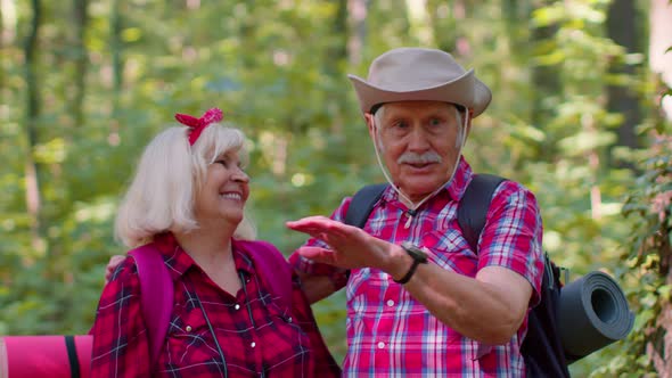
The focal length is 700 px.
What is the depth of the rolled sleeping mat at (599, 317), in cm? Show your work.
Opposite edges: (557, 331), (626, 298)
Real size: about 27.7 cm
Apparent size = sqrt((626 - 557)^2 + (331 - 298)^2) = 76 px
Distance from the camera = focal length * real size / apparent size = 700 * 27.7 / 76 = 255.1 cm
